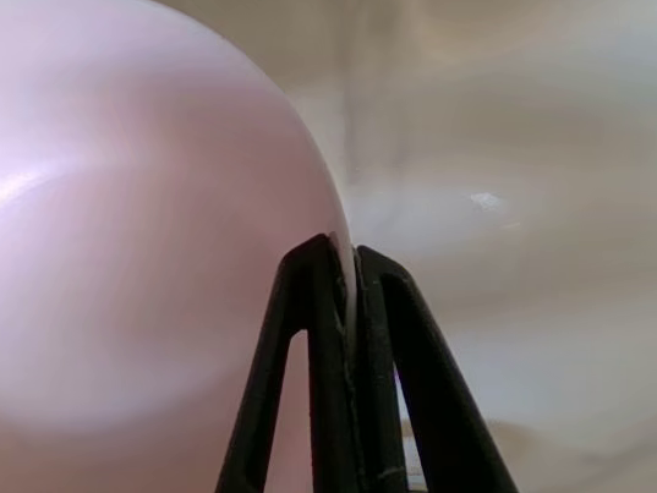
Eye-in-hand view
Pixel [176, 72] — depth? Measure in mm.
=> Somewhere near 169 mm.
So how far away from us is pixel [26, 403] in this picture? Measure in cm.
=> The camera is 19 cm from pixel [26, 403].
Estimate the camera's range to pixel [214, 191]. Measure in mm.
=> 188 mm or so.
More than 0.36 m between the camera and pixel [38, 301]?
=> No.
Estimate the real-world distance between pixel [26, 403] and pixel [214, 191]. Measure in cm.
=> 7 cm or so.
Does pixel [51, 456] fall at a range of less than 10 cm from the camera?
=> No.
